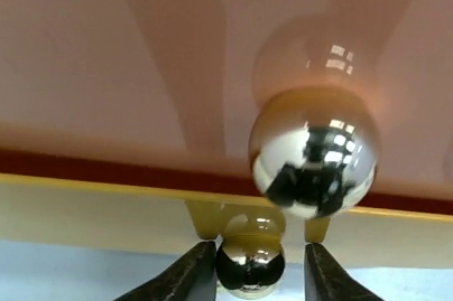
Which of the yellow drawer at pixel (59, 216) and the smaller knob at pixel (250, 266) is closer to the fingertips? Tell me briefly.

the smaller knob

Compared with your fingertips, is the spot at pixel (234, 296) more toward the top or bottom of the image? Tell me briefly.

The spot at pixel (234, 296) is nearer the bottom of the image than the fingertips.

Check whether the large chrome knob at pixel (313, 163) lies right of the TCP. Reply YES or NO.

YES.

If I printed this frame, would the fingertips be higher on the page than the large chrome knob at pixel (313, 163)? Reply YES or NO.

NO.

